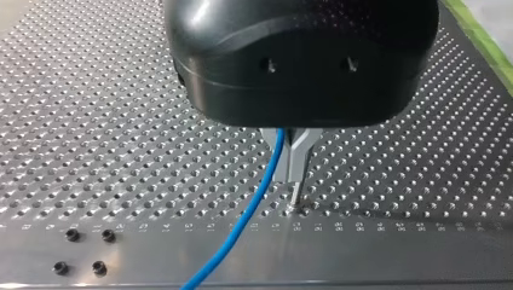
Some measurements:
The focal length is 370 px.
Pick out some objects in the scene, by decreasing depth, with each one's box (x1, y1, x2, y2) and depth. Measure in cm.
- green tape: [444, 0, 513, 95]; 60.6 cm
- black screw: [102, 230, 116, 243]; 32.0 cm
- black screw: [65, 228, 80, 242]; 31.8 cm
- black screw: [92, 261, 106, 276]; 30.1 cm
- black screw: [52, 261, 69, 276]; 29.8 cm

